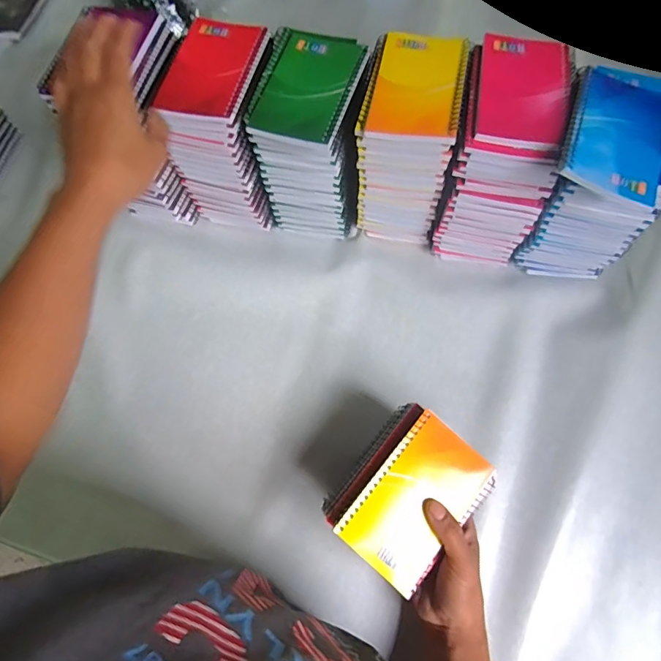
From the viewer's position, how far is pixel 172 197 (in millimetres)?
521

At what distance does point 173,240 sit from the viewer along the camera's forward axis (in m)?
0.57

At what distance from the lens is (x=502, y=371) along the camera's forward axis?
47.1 cm

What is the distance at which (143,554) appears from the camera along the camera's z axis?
0.859ft

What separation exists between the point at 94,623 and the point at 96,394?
320 millimetres

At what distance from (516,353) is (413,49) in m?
0.33

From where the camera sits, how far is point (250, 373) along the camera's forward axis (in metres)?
0.49

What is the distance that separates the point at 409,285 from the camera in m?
0.52

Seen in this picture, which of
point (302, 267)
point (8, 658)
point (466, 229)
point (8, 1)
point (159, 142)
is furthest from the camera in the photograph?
point (8, 1)

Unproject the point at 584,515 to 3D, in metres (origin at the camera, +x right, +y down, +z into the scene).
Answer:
(0.249, 0.181, 0.420)

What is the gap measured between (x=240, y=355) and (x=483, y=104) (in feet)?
1.17

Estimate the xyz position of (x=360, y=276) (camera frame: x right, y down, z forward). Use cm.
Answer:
(3.6, -6.6, 52.7)

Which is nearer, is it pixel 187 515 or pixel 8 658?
pixel 8 658

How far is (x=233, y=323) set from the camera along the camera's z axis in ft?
1.71

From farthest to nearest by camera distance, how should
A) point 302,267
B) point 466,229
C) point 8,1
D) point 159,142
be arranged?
1. point 8,1
2. point 302,267
3. point 466,229
4. point 159,142

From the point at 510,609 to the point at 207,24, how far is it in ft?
2.12

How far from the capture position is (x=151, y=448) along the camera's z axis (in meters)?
0.46

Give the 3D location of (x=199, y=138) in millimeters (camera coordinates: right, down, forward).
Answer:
(-129, -189, 423)

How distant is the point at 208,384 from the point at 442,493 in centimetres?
27.7

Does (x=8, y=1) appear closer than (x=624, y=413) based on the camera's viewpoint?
No

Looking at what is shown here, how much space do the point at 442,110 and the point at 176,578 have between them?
41.6 centimetres

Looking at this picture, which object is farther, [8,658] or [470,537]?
[470,537]

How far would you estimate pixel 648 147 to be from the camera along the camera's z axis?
366 millimetres
